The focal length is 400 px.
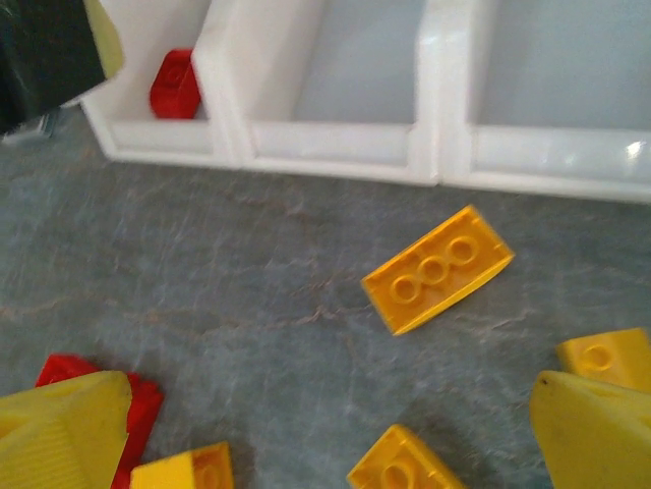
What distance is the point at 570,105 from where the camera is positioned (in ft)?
0.677

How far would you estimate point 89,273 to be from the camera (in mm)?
306

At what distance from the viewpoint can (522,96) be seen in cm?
21.7

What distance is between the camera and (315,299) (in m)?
0.230

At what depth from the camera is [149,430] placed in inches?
9.56

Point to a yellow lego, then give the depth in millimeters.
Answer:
(401, 465), 169 millimeters

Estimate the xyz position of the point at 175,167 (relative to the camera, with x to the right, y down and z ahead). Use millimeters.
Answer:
(-119, -56, 305)

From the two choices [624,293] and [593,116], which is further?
[593,116]

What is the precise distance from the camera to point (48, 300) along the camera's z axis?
1.033 ft

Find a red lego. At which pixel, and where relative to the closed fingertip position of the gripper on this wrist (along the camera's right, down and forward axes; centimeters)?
(176, 85), offset (-11.4, -15.1, 20.1)

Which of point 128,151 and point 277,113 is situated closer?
point 277,113

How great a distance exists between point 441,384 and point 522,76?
0.172 metres

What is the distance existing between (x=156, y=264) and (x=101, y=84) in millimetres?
150

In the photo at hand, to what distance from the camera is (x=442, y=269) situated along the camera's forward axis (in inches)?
7.44

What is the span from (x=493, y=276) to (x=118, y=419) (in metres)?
0.163

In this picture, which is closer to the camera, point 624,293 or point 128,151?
point 624,293

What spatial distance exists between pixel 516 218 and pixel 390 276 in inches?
2.83

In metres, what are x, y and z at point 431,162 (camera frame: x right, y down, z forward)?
(0.049, -0.037, 0.189)

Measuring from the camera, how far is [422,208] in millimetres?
222
